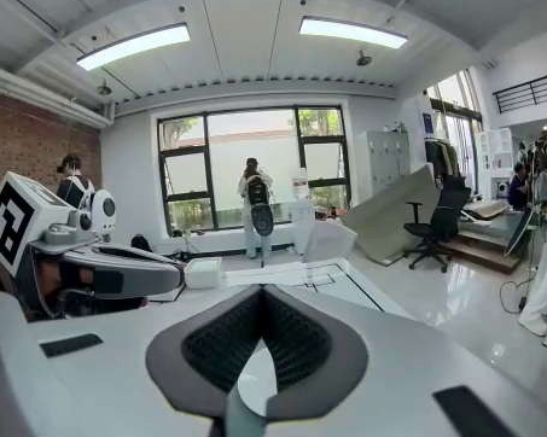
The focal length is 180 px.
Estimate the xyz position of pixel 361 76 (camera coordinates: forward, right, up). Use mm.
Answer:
(2548, 1639, 2516)

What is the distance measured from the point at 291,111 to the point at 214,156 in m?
1.705

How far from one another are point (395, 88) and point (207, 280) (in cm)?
461.6

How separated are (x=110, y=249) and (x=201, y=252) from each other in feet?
10.359

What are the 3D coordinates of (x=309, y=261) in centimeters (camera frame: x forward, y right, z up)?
(119.2, 23.9, -28.5)

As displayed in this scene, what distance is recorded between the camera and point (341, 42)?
168.7 centimetres

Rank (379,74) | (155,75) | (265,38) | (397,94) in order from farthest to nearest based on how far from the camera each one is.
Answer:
(397,94)
(379,74)
(155,75)
(265,38)

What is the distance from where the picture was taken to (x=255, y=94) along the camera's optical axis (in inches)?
106.98

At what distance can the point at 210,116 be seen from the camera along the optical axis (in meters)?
2.967

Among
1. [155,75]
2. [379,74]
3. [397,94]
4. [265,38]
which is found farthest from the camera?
[397,94]

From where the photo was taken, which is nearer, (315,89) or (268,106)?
(315,89)

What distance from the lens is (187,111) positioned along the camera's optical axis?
277.4 cm

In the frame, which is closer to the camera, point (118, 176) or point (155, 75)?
point (155, 75)

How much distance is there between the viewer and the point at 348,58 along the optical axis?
203.8cm

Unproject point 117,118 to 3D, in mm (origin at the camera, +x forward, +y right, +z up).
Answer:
(2486, -2987, 1838)

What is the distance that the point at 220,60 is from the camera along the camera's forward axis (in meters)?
1.917

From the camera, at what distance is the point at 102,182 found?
8.680ft

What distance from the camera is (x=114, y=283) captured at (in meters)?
0.120

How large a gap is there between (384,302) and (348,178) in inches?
131.68

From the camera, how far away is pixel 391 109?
3.022 metres

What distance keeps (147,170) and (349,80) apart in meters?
4.076

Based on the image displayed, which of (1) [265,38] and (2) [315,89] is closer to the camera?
(1) [265,38]

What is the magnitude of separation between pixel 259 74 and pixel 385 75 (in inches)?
91.90
